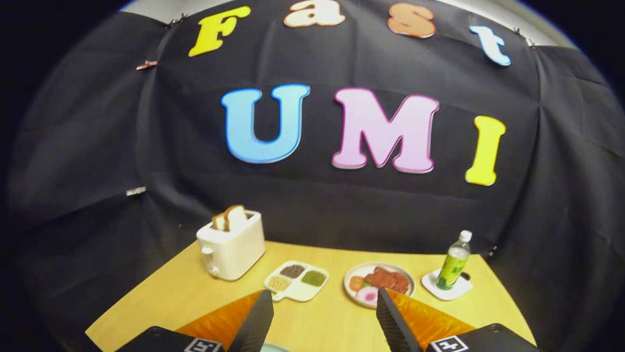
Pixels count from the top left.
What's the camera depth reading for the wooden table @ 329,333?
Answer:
~34.9 cm
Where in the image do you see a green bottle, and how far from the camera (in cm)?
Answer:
454,262, 43.3 cm
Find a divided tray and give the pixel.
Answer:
297,280
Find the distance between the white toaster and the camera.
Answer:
~53.4 cm
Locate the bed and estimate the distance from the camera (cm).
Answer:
This image doesn't seem to have a bed in it.
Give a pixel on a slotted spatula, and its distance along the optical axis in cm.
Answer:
I can't find the slotted spatula in this picture.
